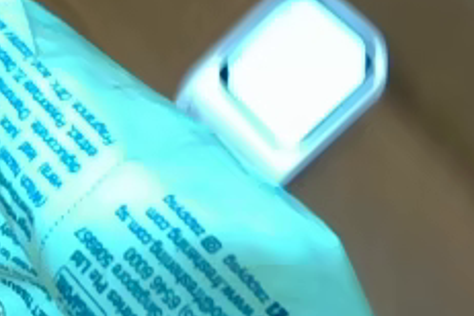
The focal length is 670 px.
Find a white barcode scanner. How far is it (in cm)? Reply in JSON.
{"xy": [288, 79], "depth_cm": 42.3}
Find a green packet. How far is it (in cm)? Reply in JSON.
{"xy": [46, 198], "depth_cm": 8.1}
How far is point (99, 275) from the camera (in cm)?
7.6
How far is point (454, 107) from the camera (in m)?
0.48
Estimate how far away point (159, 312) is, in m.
0.07
